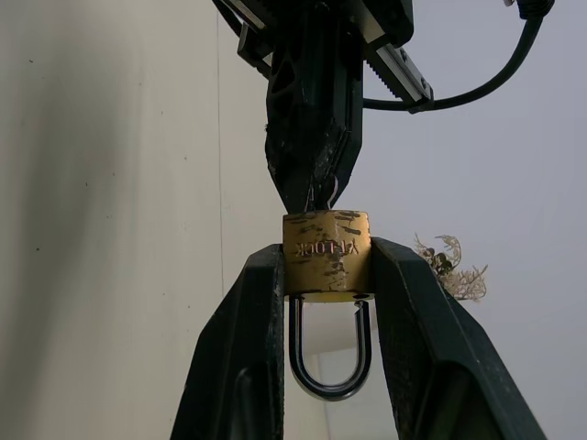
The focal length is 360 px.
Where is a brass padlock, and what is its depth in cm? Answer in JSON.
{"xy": [326, 243], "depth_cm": 9.4}
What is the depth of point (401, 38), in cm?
12.9
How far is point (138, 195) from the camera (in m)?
0.26
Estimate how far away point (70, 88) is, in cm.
22.7
